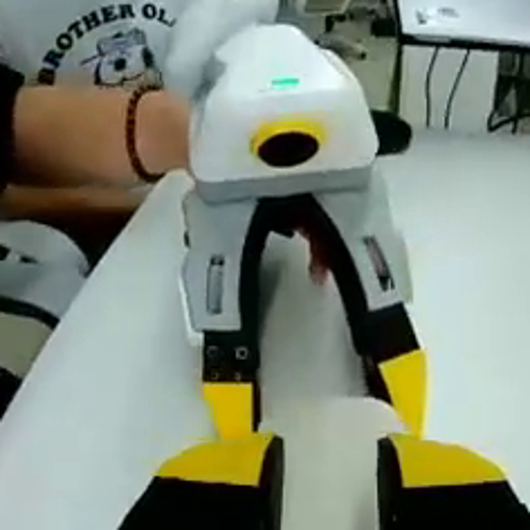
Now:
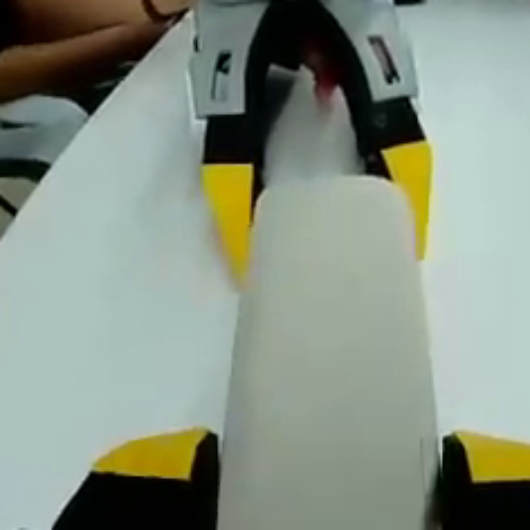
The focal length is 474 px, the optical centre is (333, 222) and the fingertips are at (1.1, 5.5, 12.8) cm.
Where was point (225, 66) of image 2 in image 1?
[218, 270]
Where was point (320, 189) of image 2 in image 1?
[318, 411]
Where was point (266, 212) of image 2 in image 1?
[267, 431]
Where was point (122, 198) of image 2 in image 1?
[124, 378]
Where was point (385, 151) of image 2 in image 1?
[382, 364]
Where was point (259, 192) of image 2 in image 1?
[259, 415]
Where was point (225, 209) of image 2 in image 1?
[228, 430]
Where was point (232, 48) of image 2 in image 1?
[224, 252]
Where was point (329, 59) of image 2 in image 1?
[322, 250]
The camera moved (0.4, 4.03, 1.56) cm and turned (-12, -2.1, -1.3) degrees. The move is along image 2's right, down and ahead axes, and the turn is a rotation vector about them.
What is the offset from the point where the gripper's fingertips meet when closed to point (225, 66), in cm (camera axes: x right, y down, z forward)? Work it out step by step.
Same point in image 1: (218, 270)
Lens distortion: too large to triangulate
Depth by eye ≈ 19.4 cm
Right of the camera ≈ -4.7 cm
Down from the camera ≈ -6.8 cm
Offset = (right, down, depth) - fingertips = (-4.7, -6.8, 19.4) - (1.1, 5.5, 12.8) = (-5.8, -12.3, 6.6) cm
If I closed now, would that point be between the fingertips? no
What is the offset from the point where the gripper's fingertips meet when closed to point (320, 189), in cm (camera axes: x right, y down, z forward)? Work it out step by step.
Same point in image 1: (318, 411)
Lens distortion: significant, but it mostly cancels in the depth
With the camera's turn undone = (318, 411) rotated by (12, 2.1, 1.3) degrees = (333, 303)
Shift in y = 303 - 189 = 114 px
Pixels from centre = 303 - 222 = 81 px
Depth = (focal length * move down - pixels from centre * move ahead) / shift = (474 * 4.03 - 81 * 1.56) / 114 = (1910.22 - 126.36) / 114 = 1783.86 / 114 = 15.6 cm
Right of the camera = (x - centre x) * depth / focal length = (320 - 333) * 15.6 / 474 = -0.4 cm
Down from the camera = (y - centre y) * depth / focal length = (189 - 222) * 15.6 / 474 = -1.1 cm
Offset = (right, down, depth) - fingertips = (-0.4, -1.1, 15.6) - (1.1, 5.5, 12.8) = (-1.5, -6.6, 2.8) cm
If I closed now, would that point be between the fingertips? no
